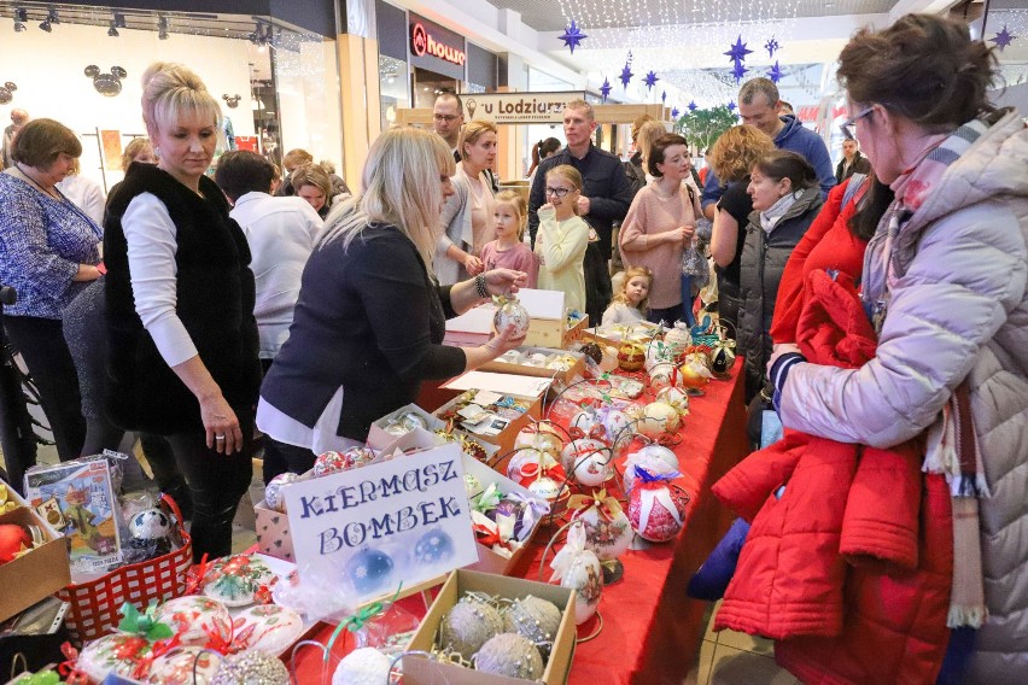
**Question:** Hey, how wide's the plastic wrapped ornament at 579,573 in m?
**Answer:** 0.08 m

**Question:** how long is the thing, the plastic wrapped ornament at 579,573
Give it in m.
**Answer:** 0.15 m

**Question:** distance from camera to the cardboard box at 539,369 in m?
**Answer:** 2.19 m

